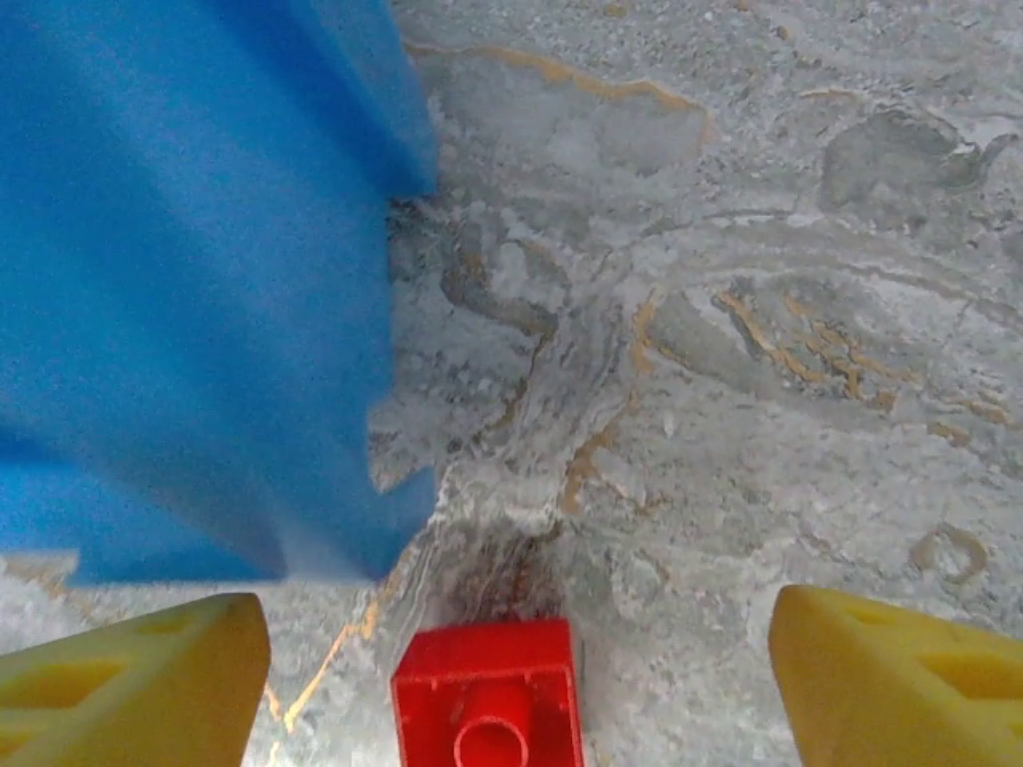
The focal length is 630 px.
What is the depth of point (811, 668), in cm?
8.3
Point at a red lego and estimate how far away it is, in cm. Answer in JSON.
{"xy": [485, 691], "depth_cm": 10.8}
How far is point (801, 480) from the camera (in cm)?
12.5
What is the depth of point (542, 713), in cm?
10.8
